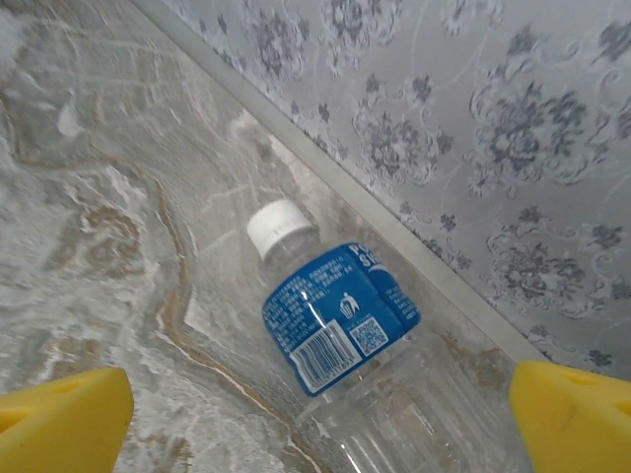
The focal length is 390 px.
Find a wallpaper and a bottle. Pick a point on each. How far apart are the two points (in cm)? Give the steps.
Wallpaper: pixel (478, 113), depth ~ 19.1 cm
Bottle: pixel (395, 401), depth ~ 20.4 cm
Difference across the image ~ 15.4 cm
Depth difference = 20.4 - 19.1 = 1.3 cm
Total distance = sqrt(difference across the image**2 + depth difference**2) = sqrt(15.4**2 + 1.3**2) = 15.5 cm
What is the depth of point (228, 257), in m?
0.225
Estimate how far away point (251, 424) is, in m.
0.186
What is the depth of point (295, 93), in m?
0.285
